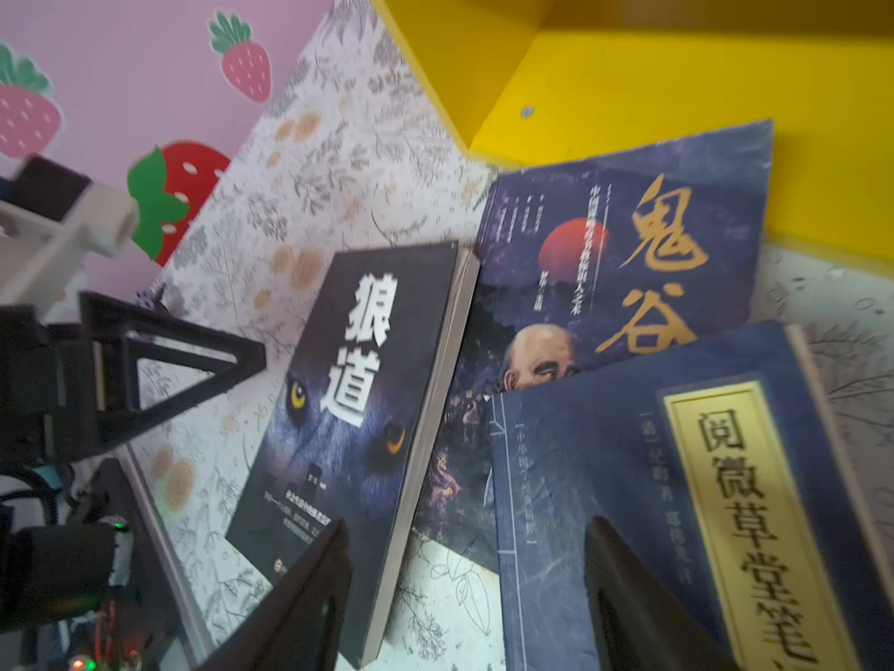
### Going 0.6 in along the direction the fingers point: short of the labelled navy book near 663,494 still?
Yes

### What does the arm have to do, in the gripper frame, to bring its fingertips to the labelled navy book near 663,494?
Right: 0.071 m, down: 0.022 m, forward: 0.032 m

